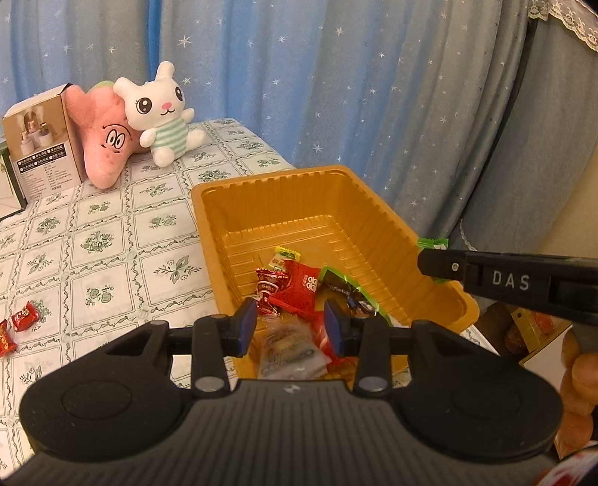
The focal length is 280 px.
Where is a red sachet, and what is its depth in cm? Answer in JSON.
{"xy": [298, 297], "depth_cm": 26.6}
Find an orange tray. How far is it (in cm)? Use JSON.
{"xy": [322, 213], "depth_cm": 39.3}
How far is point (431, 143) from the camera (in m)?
0.908
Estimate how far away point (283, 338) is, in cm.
22.1
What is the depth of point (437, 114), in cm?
83.6
